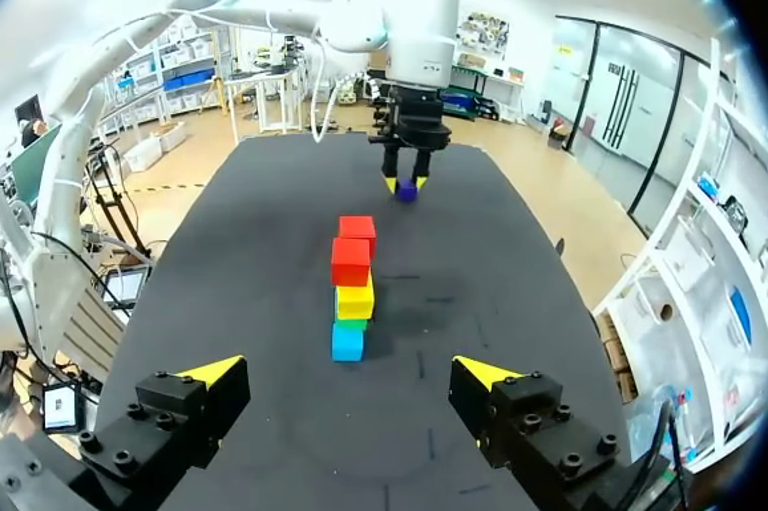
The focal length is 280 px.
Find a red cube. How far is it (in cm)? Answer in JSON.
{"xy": [348, 262], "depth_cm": 22.4}
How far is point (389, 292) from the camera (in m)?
0.351
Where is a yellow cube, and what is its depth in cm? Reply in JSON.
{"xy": [355, 301], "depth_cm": 23.5}
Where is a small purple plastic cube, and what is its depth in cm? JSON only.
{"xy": [408, 191], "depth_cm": 47.7}
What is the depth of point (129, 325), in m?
0.280
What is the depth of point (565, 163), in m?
2.864
